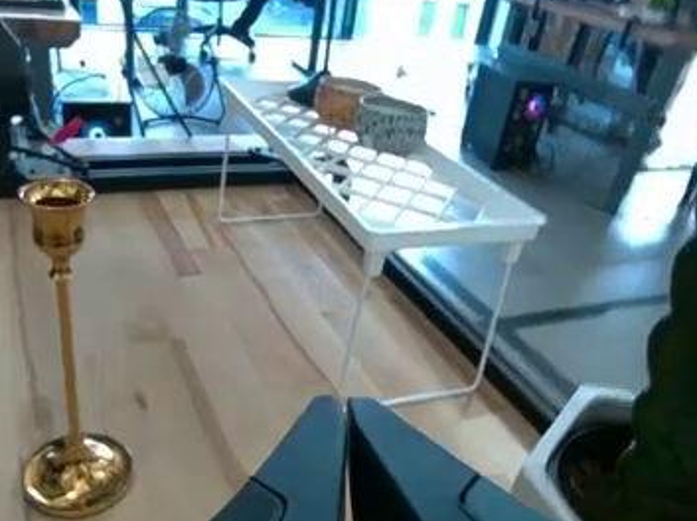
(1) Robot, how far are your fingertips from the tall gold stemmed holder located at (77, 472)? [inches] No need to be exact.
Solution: 13
